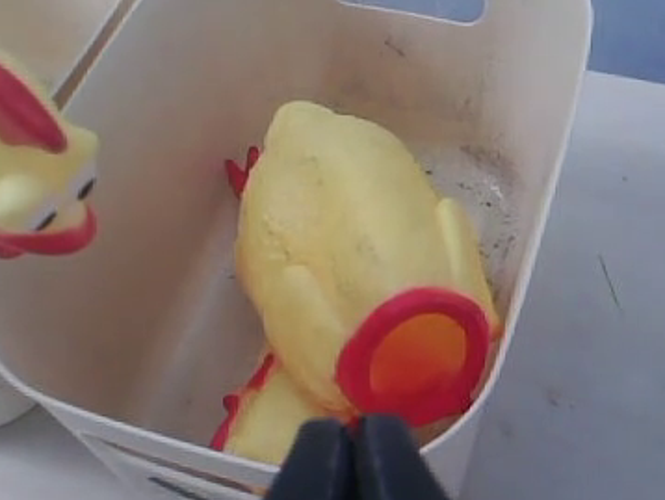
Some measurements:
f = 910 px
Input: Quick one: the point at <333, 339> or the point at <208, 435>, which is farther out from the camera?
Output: the point at <208, 435>
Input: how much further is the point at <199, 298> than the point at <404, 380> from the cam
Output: 0.165 m
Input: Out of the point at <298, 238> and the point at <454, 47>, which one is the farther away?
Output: the point at <454, 47>
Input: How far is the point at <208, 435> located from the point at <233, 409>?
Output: 0.075 m
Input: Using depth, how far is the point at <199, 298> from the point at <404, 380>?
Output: 0.187 m
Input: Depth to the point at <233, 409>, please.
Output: 0.338 m
